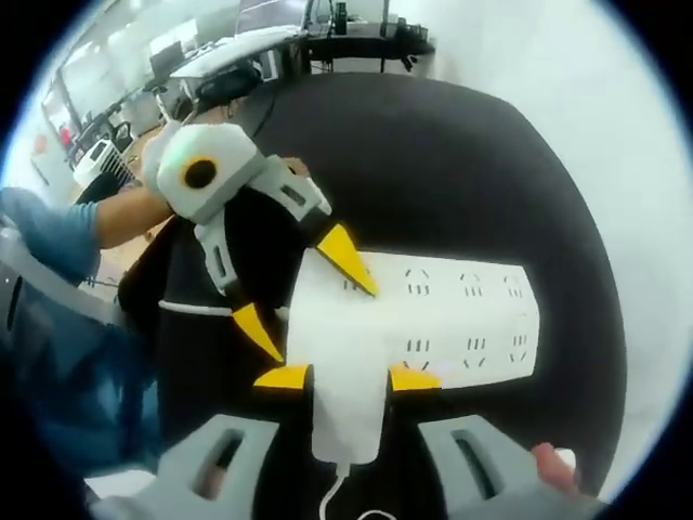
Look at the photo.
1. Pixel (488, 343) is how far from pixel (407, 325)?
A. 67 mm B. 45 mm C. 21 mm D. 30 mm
A. 67 mm
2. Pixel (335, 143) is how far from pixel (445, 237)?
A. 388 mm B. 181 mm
B. 181 mm
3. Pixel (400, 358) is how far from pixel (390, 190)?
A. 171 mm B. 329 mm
A. 171 mm
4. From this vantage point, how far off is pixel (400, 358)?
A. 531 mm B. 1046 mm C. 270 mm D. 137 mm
D. 137 mm
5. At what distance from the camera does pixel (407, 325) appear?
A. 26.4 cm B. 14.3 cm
B. 14.3 cm
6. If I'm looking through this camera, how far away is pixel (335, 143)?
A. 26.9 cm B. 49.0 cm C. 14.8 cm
A. 26.9 cm
